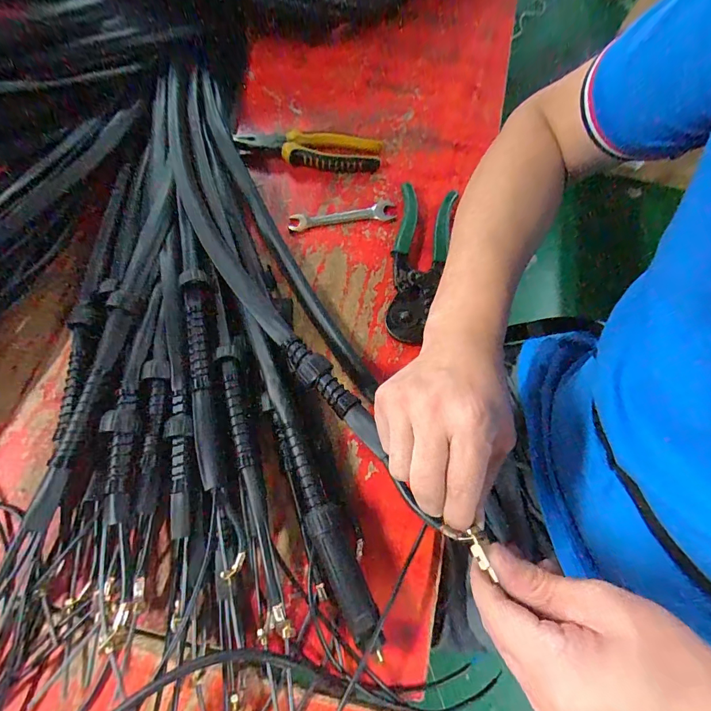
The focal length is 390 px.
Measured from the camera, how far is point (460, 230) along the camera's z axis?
1.150ft

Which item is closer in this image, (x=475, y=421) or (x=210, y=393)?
(x=475, y=421)

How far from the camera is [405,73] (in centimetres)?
58.6

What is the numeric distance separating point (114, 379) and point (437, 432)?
0.30 metres

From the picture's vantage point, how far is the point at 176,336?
0.37m

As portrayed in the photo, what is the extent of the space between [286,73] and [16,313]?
50.0 centimetres

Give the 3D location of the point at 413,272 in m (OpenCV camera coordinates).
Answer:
(0.067, -0.095, 0.447)

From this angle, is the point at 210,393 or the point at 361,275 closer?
the point at 210,393

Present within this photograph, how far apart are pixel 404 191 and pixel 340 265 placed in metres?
0.14

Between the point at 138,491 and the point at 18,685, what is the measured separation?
0.17m

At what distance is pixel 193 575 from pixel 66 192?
0.47 metres

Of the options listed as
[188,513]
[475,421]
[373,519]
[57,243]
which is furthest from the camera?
[57,243]

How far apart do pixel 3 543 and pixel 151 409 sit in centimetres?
17.4

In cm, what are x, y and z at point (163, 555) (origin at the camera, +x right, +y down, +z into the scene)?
(-16.8, 17.5, 33.8)

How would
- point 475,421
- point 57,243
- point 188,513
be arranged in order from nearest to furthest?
point 475,421 < point 188,513 < point 57,243

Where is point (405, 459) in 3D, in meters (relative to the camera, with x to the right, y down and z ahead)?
(0.032, 0.068, 0.252)

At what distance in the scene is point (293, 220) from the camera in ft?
1.59

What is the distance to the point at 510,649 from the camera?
21.1 centimetres

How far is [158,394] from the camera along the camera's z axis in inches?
13.67

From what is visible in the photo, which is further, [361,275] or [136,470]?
[361,275]

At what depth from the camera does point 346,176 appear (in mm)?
521

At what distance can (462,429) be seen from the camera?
0.23 meters

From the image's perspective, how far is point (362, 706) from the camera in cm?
30.3
